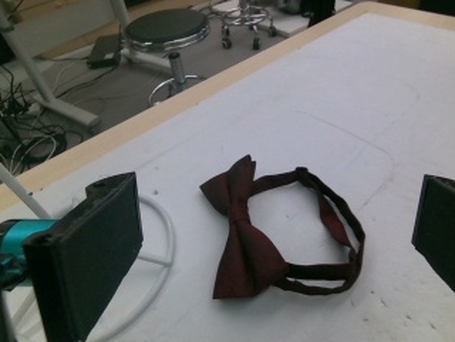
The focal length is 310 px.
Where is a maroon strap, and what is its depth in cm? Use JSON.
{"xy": [255, 268], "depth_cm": 20.9}
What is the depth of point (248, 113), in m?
0.38
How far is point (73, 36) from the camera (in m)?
1.57
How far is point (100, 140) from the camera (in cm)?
39.6
